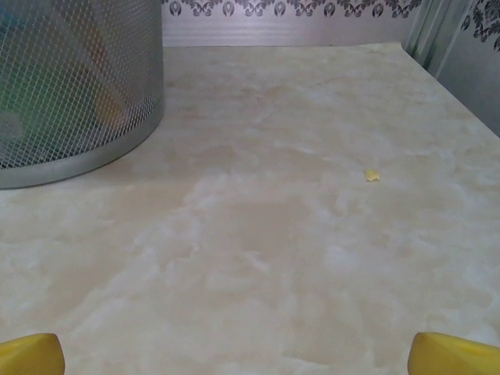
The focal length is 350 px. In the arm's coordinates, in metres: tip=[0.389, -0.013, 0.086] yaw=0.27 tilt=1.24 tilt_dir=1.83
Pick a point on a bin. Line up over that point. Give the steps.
Bin: at (57, 78)
Spot straight below the gripper: below the picture
Offset right in the picture ≈ -0.107 m
Offset up in the picture ≈ 0.169 m
Picture right, in the arm's axes = (cos(yaw), sin(yaw)) = (cos(0.27), sin(0.27)) = (0.964, 0.267)
Picture up, in the arm's axes = (-sin(yaw), cos(yaw)) = (-0.267, 0.964)
Move = offset right * picture right + offset up * picture up = -0.107 * (0.964, 0.267) + 0.169 * (-0.267, 0.964) = (-0.148, 0.134) m
New position = tip + move = (0.389, -0.013) + (-0.148, 0.134) = (0.241, 0.121) m
Length of the move = sqrt((-0.148)^2 + 0.134^2) = 0.200 m
Lined up to begin with (within 0.02 m)? 0.200 >= 0.02, so no
